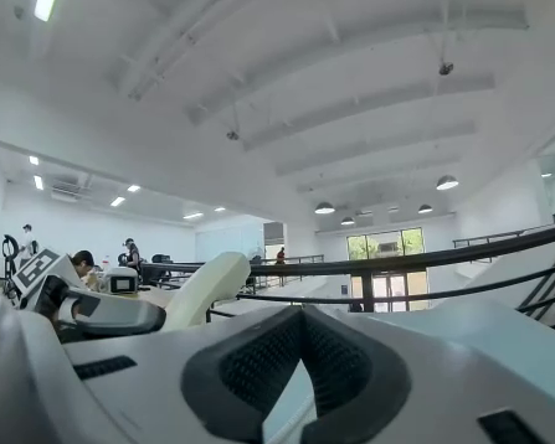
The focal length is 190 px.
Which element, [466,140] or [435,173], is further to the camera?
[435,173]

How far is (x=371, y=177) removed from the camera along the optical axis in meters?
5.248

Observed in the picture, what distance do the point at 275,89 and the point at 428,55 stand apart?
2.662 metres

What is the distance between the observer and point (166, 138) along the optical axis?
3.353 m

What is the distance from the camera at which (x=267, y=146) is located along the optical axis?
4730 millimetres

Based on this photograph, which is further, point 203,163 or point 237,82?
point 203,163

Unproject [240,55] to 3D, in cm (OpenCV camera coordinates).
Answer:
(-62.0, -238.1, 215.3)

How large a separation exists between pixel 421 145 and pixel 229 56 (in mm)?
4780

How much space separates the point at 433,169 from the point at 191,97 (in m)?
6.512

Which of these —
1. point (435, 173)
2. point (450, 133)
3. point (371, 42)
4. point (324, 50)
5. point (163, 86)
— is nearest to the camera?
point (371, 42)

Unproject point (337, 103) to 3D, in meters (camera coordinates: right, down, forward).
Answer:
(1.134, -2.375, 3.207)

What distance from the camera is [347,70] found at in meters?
2.380

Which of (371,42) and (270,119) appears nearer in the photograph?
(371,42)

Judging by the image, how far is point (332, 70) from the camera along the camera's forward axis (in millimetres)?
2425

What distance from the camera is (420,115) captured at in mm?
3002

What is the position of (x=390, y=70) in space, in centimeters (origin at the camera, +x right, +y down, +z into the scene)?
(179.3, -253.8, 220.1)

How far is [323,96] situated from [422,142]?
2852 mm

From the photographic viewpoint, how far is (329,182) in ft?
19.464

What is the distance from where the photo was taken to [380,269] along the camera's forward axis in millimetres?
947

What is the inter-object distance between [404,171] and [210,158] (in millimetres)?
5433

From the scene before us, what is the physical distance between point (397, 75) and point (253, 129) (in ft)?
10.415

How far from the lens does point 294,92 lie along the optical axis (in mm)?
2980

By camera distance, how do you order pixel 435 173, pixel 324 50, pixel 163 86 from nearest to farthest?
pixel 324 50 < pixel 163 86 < pixel 435 173
